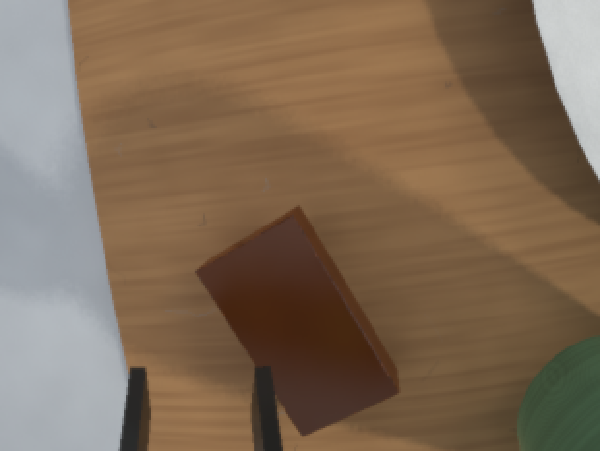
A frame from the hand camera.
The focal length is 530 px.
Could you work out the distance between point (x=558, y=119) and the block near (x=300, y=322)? Just about 10.3 cm.
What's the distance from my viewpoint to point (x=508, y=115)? Close to 15.6 cm.
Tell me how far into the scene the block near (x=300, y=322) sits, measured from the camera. Close to 15.7 cm.
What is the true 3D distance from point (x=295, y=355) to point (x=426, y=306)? Somewhere around 4.6 cm.
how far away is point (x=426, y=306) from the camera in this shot About 17.0 cm.
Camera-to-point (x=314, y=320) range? Maybe 15.6 cm.
